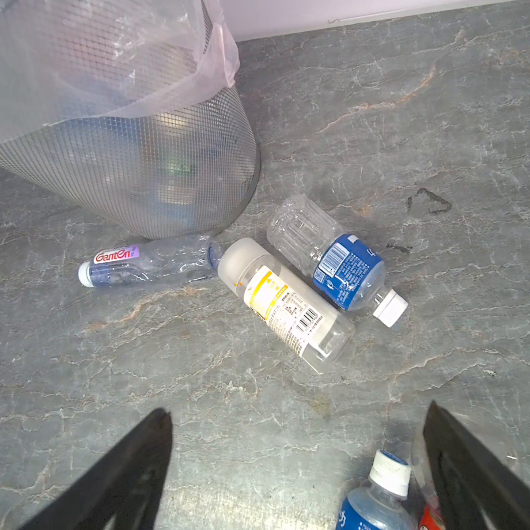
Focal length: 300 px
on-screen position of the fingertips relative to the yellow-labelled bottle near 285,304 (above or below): below
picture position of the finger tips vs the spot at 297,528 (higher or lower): higher
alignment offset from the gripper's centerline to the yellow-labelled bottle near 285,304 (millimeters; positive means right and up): (-9, -85)
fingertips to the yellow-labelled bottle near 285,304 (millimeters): 199
